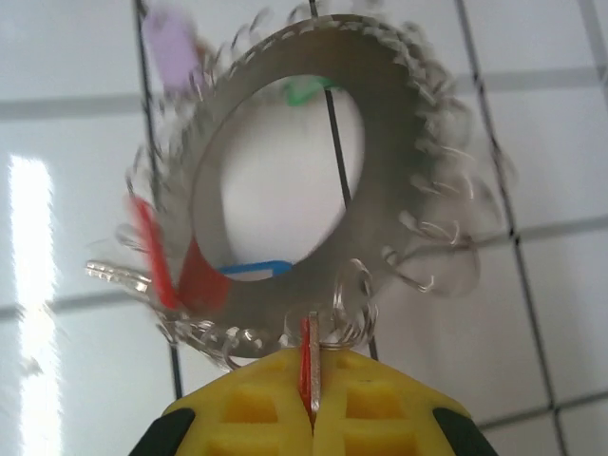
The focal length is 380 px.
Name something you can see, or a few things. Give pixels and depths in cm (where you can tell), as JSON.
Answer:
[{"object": "thin red-headed metal key", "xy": [306, 354], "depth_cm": 7.9}, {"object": "flat grey metallic keyring", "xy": [380, 124]}, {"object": "wide flat grey metal keyring", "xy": [404, 161]}]

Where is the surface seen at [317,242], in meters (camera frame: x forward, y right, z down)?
(0.203, 0.008, 0.006)

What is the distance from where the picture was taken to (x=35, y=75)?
191 millimetres

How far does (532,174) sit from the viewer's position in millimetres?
233

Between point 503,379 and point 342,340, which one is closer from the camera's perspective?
point 342,340

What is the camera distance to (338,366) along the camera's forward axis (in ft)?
0.262

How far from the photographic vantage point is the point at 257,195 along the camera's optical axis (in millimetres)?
201

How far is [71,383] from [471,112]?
0.866ft

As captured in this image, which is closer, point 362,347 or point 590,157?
point 362,347

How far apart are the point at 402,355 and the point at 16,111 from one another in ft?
0.772

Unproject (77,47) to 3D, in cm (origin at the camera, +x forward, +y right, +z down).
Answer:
(19.7, -12.0, -9.8)

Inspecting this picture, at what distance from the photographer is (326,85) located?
0.703ft

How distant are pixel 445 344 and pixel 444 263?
0.146 ft

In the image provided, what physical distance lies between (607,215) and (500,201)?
3.03 inches

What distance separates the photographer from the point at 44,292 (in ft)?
0.578

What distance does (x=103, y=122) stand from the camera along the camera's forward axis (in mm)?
193

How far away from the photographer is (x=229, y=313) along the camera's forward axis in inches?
6.79
